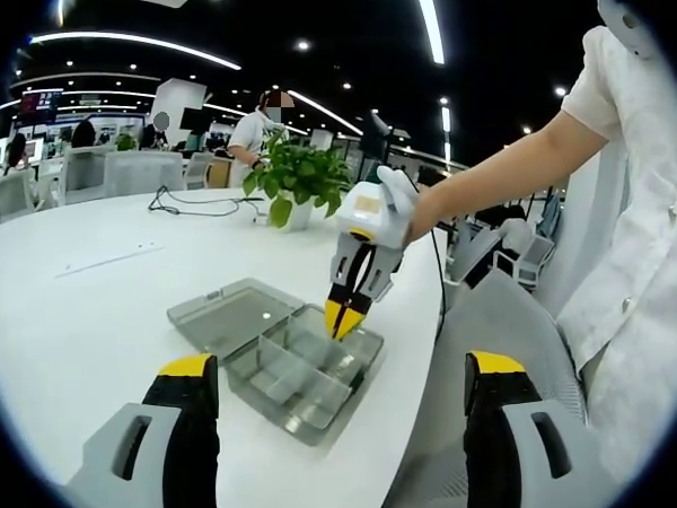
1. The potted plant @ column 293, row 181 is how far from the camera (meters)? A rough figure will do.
Around 0.66 meters.
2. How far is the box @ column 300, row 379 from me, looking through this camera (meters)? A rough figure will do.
Around 0.21 meters.
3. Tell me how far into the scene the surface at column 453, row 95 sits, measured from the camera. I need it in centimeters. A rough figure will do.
Around 311 centimeters.
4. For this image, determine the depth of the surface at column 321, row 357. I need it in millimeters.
Around 285 millimeters.
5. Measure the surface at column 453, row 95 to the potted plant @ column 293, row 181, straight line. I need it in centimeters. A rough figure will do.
Around 413 centimeters.
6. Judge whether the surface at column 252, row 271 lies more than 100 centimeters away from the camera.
No.
